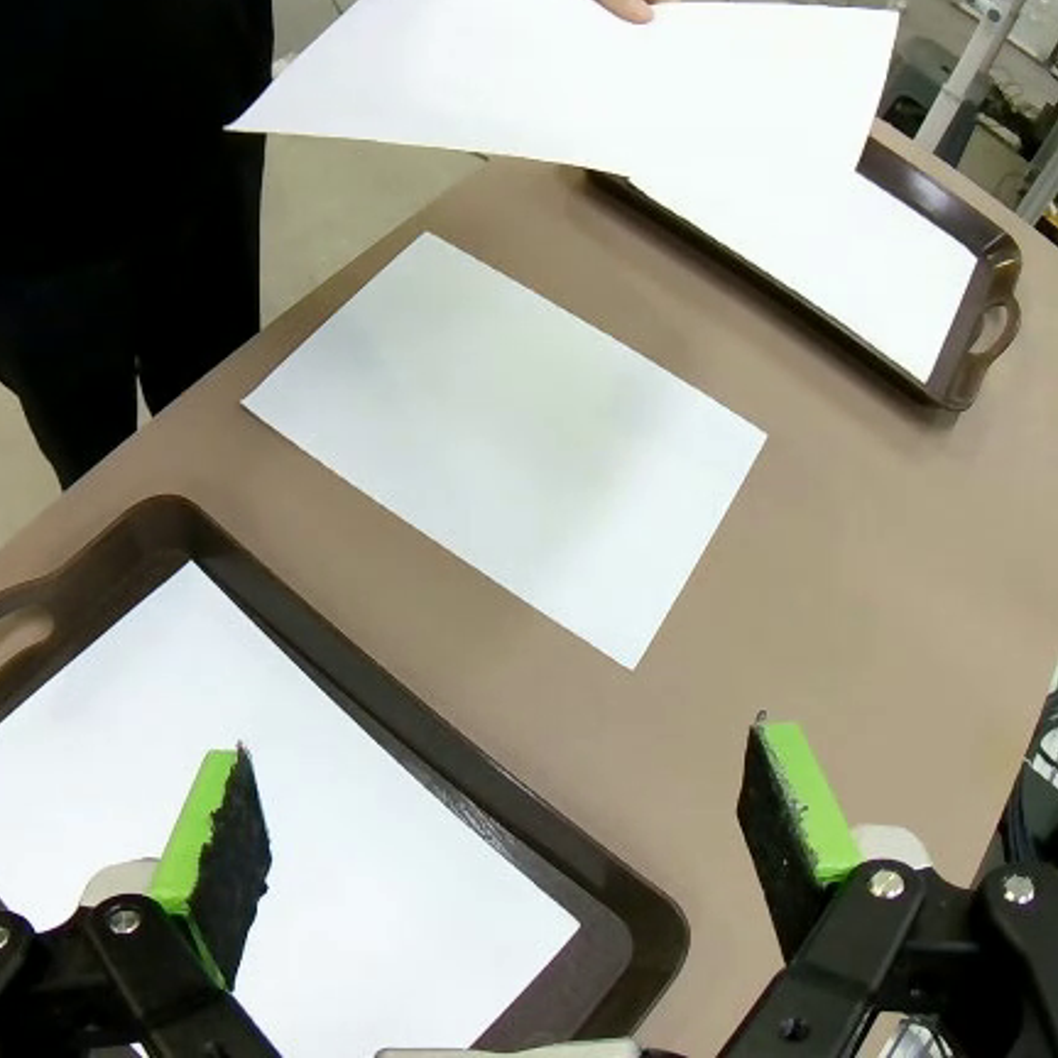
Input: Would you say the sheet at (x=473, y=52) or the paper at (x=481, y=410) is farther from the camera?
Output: paper
